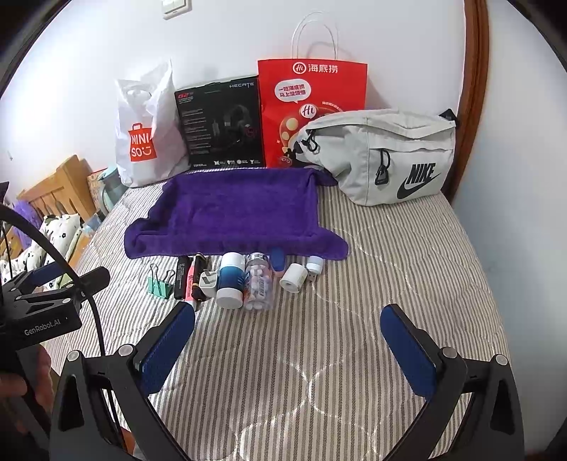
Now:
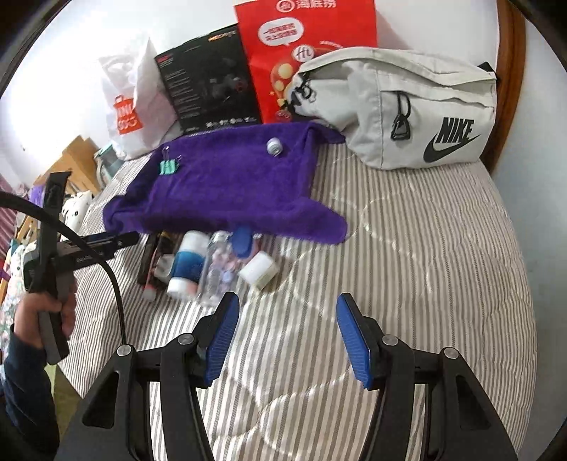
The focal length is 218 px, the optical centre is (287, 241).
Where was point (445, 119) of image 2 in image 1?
[414, 165]
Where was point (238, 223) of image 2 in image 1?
[267, 246]
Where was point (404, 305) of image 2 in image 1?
[394, 296]
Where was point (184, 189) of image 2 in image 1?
[205, 217]
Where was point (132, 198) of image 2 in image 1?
[156, 222]
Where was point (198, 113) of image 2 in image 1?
[208, 151]
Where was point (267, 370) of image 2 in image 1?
[308, 350]
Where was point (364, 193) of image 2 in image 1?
[355, 223]
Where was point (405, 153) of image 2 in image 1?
[383, 193]
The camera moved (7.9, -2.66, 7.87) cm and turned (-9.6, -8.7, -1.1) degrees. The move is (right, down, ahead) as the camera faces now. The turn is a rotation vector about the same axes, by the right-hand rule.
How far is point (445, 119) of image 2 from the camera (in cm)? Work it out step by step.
Match in image 1: (414, 165)
Lens distortion: too large to triangulate
Estimated depth ≈ 20.7 cm
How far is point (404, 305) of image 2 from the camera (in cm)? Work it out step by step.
Match in image 1: (394, 296)
Lens distortion: too large to triangulate
Estimated depth ≈ 18.8 cm
